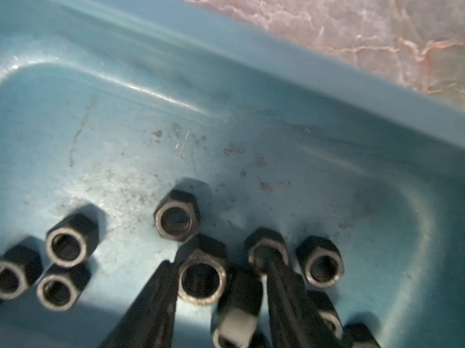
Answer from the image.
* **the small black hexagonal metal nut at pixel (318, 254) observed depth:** 102 millimetres
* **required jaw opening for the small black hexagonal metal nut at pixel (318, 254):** 17 millimetres
